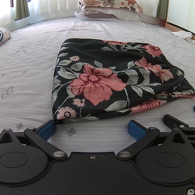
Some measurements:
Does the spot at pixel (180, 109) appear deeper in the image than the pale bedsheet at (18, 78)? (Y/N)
N.
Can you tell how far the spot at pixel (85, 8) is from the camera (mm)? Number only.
899
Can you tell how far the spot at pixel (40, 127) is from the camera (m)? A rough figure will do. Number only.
0.10
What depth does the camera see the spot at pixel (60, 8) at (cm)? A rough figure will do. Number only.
114
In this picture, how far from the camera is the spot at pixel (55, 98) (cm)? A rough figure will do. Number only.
16
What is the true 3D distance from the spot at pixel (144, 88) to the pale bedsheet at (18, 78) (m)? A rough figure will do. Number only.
0.27
